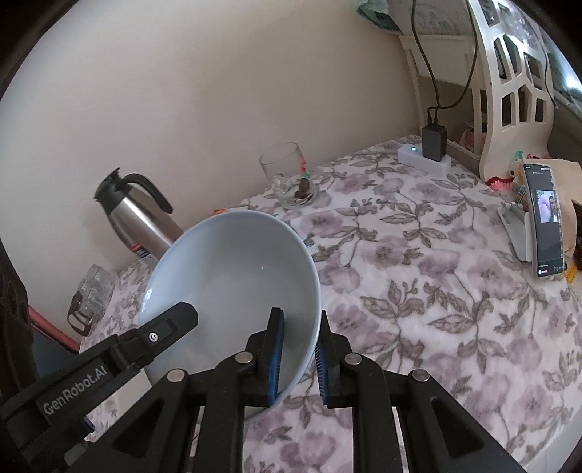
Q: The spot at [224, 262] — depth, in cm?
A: 14.3 centimeters
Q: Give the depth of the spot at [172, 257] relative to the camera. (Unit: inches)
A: 5.2 inches
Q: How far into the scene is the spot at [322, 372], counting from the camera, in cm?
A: 7.5 centimeters
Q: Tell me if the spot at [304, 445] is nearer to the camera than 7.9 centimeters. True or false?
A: false
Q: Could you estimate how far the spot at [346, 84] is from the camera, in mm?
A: 407 millimeters
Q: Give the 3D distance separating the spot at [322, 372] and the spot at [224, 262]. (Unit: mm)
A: 97 millimeters
